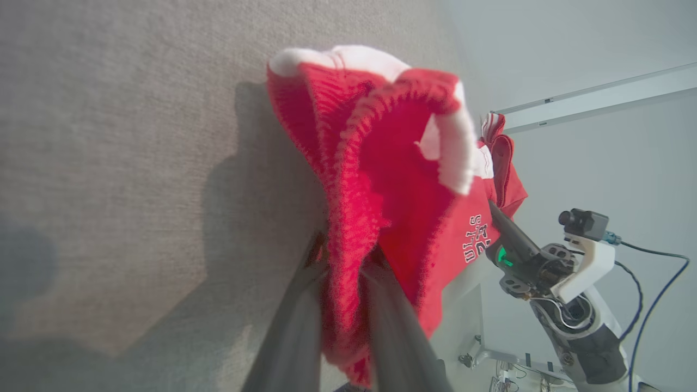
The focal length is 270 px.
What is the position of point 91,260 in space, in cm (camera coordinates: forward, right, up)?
(8.0, -8.0, -1.6)

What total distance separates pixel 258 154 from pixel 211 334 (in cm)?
8.4

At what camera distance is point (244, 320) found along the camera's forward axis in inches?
4.98

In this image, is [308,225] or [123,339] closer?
[123,339]

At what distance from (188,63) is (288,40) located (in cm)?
6.4

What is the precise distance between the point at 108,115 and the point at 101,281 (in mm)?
54

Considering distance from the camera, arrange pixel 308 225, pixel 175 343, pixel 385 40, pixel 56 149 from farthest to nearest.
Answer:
pixel 385 40
pixel 308 225
pixel 175 343
pixel 56 149

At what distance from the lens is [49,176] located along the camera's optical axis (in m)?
0.072

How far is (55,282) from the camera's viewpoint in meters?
0.073

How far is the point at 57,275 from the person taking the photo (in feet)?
0.241

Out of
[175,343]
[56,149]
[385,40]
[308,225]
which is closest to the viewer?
[56,149]

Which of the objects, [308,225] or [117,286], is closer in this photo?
[117,286]

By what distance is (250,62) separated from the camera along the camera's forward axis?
12.7 centimetres

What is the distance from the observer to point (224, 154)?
116 millimetres

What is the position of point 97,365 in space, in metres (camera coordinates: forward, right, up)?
(0.082, -0.082, -0.051)

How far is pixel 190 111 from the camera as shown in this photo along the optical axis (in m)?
0.104

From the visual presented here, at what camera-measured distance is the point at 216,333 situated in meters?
0.115

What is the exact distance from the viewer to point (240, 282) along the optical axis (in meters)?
0.124

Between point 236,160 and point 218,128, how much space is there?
16mm

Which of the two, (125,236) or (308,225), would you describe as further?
(308,225)

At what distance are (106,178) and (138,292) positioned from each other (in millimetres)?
40

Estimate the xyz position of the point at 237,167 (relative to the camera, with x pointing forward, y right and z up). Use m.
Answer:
(0.121, -0.051, 0.019)
